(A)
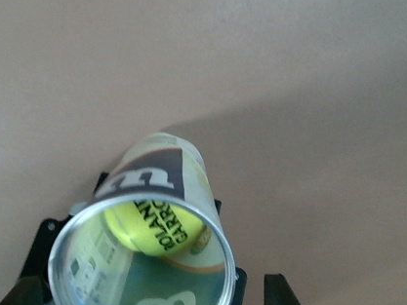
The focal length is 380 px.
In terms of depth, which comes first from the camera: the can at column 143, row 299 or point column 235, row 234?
Looks like the can at column 143, row 299.
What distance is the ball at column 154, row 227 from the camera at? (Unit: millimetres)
Approximately 201mm.
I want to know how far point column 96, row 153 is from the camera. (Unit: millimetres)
Maybe 341mm.
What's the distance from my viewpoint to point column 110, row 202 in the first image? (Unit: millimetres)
153mm, roughly.
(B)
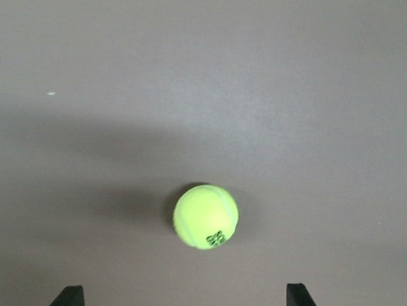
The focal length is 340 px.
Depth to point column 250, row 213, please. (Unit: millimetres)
Approximately 405mm.
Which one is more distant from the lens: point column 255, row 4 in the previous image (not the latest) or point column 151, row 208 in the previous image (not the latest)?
Point column 255, row 4 in the previous image (not the latest), by depth.
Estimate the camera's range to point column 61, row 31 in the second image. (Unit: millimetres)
Maybe 368mm.
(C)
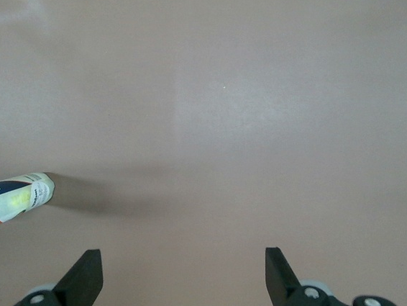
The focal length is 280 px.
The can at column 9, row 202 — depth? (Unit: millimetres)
475mm, roughly.
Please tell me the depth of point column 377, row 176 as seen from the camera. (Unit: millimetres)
648mm.
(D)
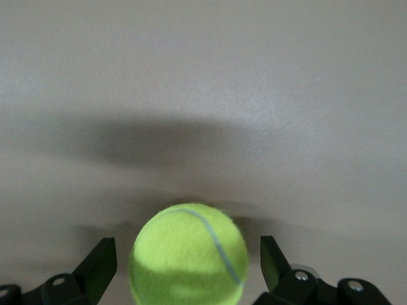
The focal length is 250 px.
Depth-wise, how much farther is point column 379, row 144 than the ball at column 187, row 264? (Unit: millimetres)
Roughly 40mm farther from the camera.
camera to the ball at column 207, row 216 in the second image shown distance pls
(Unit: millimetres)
Looks like 351mm.
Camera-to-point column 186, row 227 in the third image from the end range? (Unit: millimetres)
Approximately 357mm.
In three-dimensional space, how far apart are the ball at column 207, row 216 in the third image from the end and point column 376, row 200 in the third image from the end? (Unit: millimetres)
I get 220mm.
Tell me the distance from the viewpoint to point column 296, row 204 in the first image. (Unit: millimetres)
Roughly 365mm from the viewpoint.
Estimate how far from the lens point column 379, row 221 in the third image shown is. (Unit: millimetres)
Estimated at 657mm.
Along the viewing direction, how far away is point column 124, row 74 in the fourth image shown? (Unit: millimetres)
Estimated at 162mm.
